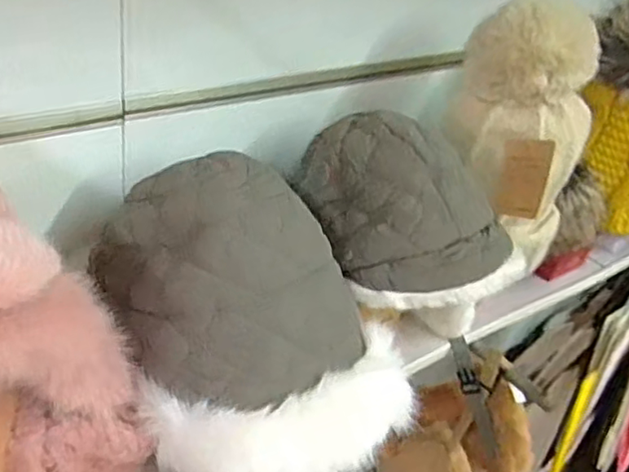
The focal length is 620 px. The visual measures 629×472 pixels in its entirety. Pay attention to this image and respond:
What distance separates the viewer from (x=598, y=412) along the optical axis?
973mm

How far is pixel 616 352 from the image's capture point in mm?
915

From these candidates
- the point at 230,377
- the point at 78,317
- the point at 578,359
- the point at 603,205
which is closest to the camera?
the point at 78,317

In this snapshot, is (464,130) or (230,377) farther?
(464,130)

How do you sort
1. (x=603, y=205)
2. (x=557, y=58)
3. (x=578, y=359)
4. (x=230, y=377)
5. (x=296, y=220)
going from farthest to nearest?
(x=578, y=359)
(x=603, y=205)
(x=557, y=58)
(x=296, y=220)
(x=230, y=377)

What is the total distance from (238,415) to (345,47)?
42.0cm

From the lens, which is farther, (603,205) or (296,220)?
(603,205)

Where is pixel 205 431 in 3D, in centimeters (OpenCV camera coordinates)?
(-7.7, 13.8, 43.0)

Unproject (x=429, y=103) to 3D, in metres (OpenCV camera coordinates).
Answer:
(0.144, -0.170, 0.817)

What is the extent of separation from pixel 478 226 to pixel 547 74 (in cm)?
15.9

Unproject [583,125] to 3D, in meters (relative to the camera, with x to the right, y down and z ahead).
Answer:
(0.267, -0.111, 0.669)

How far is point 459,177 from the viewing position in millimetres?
576

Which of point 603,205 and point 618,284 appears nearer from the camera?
point 603,205

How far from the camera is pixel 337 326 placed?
484mm

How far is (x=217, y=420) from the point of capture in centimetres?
42.9

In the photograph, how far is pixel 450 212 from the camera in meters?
0.550

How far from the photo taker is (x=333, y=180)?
1.849 feet

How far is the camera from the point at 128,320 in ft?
1.519

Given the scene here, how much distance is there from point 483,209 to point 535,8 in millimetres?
188

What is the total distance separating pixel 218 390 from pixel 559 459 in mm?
772

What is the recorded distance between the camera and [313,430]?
0.442 meters

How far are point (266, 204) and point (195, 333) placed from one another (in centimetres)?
10.8

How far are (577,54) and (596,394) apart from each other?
0.539m
